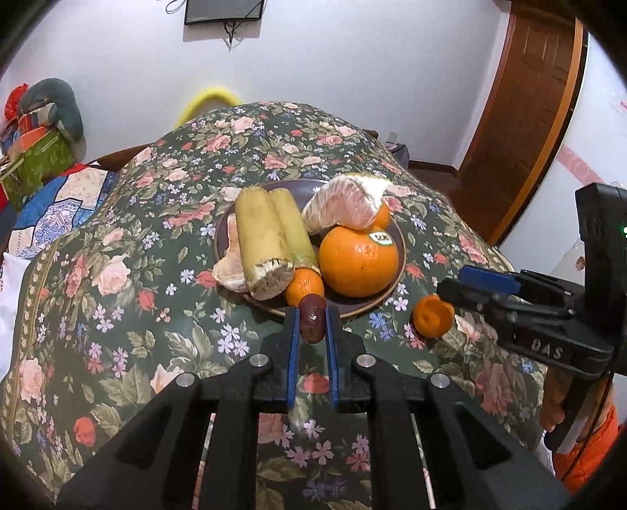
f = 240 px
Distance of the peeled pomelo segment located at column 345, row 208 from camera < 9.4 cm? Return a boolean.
false
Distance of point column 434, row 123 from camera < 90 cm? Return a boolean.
false
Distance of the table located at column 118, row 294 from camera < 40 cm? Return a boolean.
true
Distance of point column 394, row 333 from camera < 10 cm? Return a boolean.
false
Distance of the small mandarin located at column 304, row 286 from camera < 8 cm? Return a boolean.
false
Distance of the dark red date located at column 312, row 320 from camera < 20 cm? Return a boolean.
true
